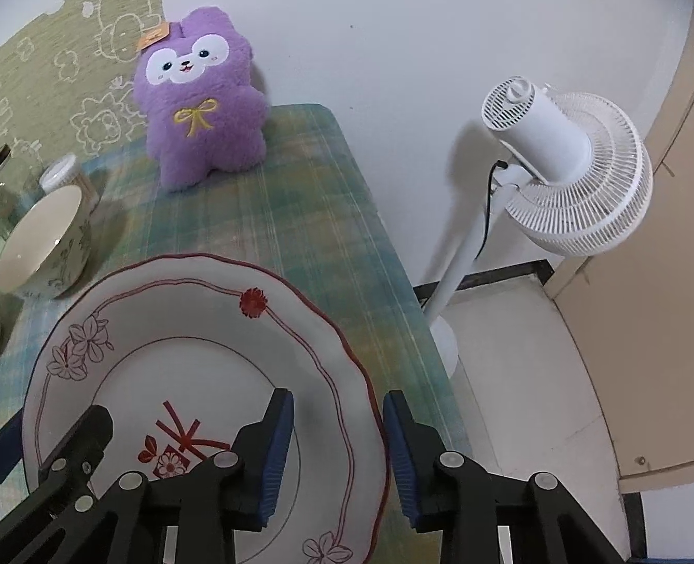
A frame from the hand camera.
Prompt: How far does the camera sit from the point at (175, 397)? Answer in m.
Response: 0.127

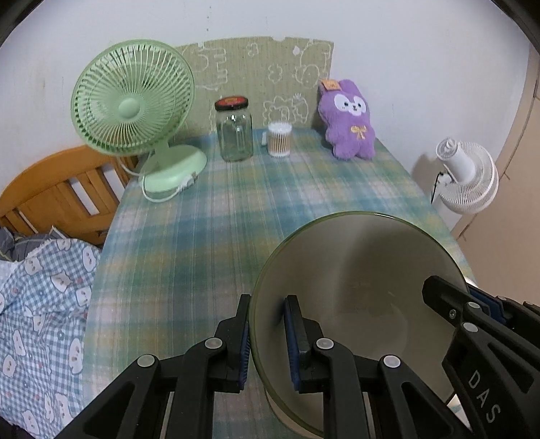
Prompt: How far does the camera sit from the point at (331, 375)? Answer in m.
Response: 0.056

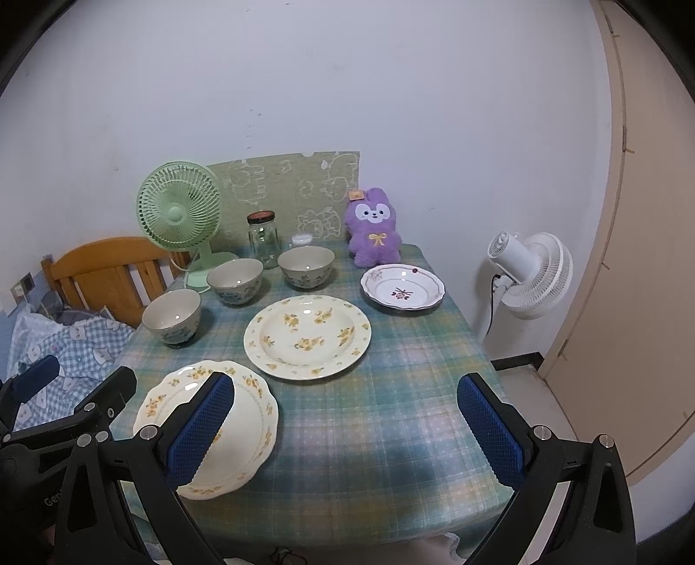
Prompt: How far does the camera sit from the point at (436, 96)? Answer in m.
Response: 0.556

